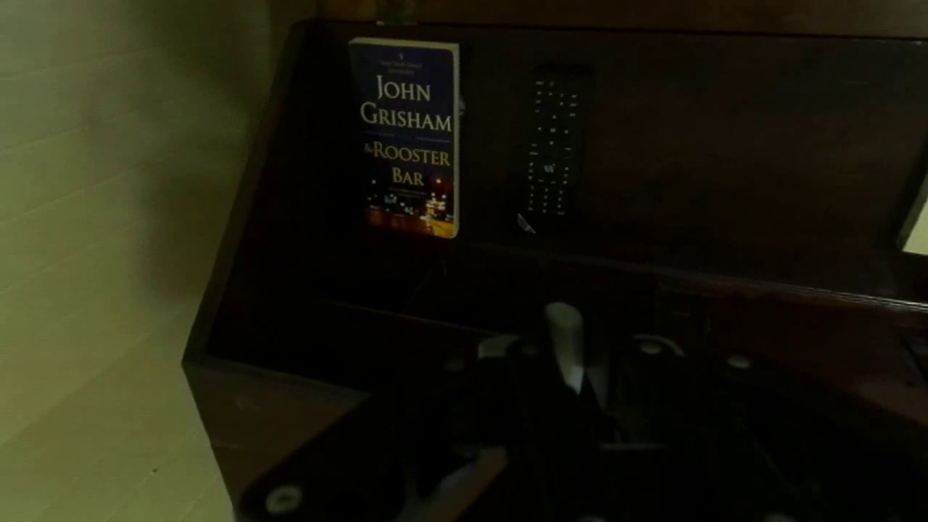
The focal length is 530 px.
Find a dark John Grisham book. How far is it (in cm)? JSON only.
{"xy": [404, 69], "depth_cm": 49.2}
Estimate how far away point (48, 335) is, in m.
0.663
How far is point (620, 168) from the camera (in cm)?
50.7
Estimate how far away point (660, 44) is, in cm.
44.7
